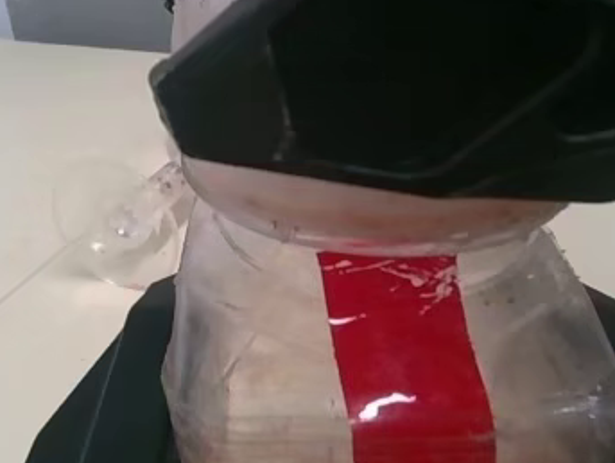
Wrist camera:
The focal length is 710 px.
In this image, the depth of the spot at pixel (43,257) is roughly 36 cm.
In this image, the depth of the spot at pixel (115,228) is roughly 33 cm.
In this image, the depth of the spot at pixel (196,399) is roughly 6 cm.
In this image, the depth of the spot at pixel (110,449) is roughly 6 cm.
